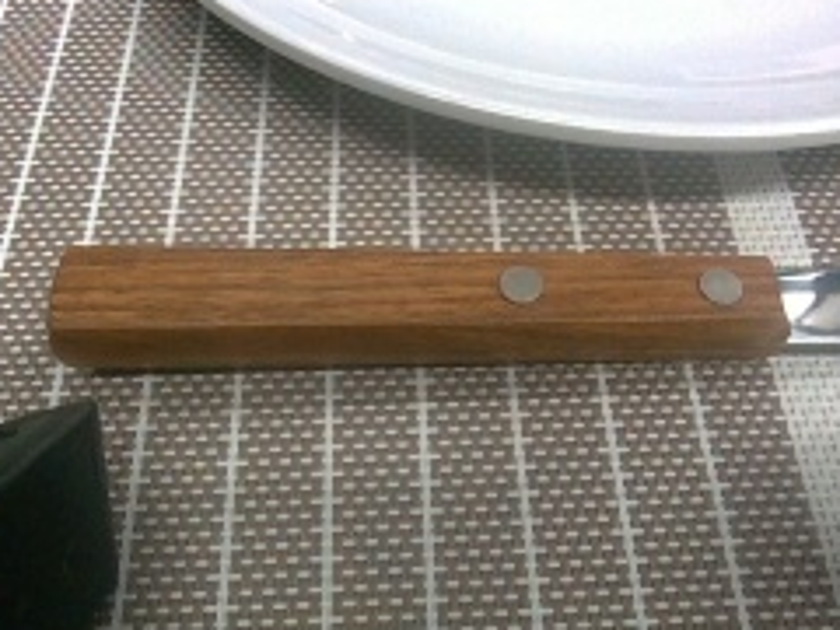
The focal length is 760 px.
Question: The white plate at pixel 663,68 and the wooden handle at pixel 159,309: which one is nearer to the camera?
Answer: wooden handle

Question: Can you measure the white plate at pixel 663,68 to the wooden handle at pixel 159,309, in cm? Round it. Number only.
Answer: 10

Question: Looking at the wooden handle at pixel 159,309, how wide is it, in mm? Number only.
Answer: 14

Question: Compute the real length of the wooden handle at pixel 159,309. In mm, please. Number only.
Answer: 96

